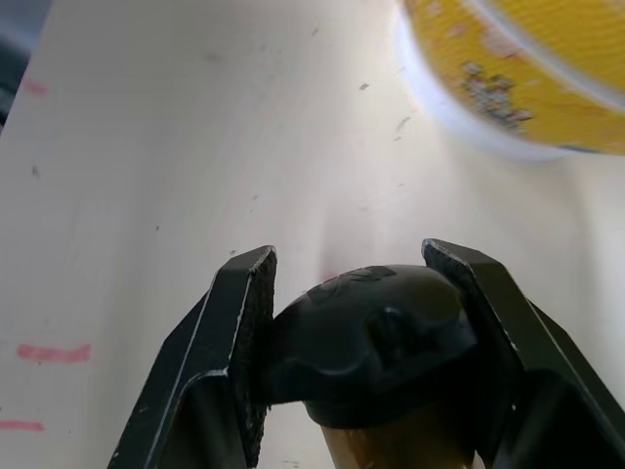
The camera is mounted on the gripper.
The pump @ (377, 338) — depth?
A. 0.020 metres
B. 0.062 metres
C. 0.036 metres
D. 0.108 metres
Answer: B
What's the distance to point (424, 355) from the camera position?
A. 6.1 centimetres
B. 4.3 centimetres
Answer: A
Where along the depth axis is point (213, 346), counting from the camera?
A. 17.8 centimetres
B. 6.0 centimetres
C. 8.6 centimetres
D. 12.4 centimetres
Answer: B
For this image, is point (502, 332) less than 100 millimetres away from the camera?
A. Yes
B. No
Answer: A
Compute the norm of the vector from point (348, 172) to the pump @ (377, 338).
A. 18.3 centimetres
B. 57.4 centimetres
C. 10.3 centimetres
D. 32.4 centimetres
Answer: C
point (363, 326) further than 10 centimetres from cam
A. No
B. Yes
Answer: A
